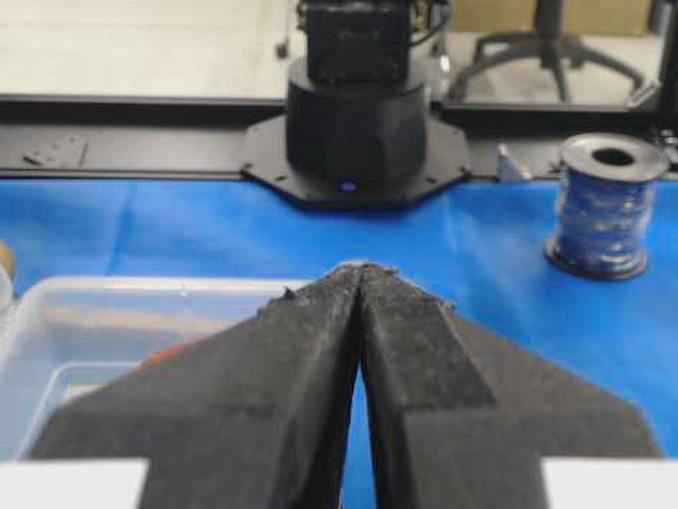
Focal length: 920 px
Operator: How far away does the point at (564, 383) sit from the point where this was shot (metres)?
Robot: about 0.100 m
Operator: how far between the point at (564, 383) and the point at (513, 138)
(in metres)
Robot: about 0.792 m
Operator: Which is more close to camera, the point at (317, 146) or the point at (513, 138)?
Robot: the point at (317, 146)
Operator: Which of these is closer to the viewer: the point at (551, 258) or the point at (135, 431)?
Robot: the point at (135, 431)
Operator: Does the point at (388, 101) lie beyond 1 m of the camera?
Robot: no
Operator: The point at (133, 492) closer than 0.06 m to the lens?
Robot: no
